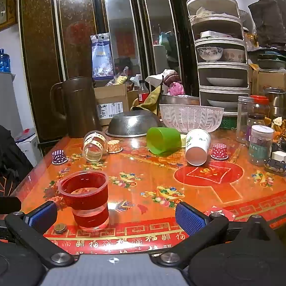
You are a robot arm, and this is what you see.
I'm curious how wide the green cup at 162,140 is.
Options: 40 mm | 69 mm | 119 mm | 206 mm
69 mm
Which is farther out, the white paper cup at 197,147 or the green cup at 162,140?
Options: the green cup | the white paper cup
the green cup
Roughly how long would you say the green cup at 162,140 is?
Options: 212 mm | 99 mm
99 mm
